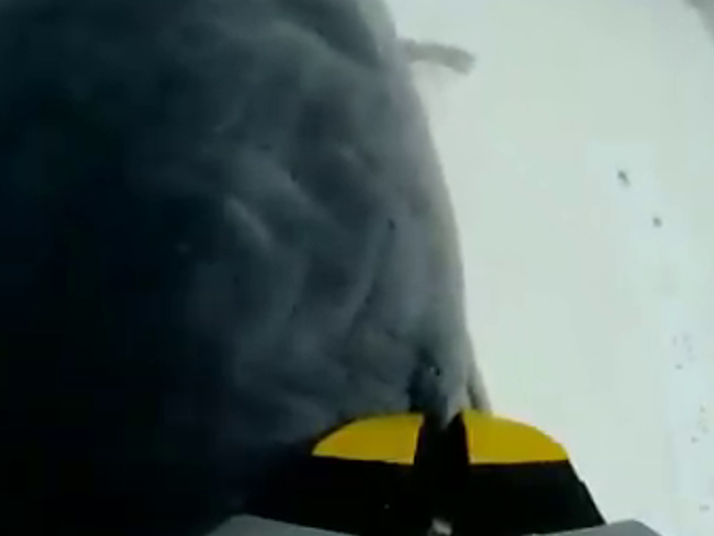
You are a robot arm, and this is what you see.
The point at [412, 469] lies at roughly 85 mm from the camera.
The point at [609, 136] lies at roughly 215 mm from the camera.
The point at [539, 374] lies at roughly 145 mm from the camera.
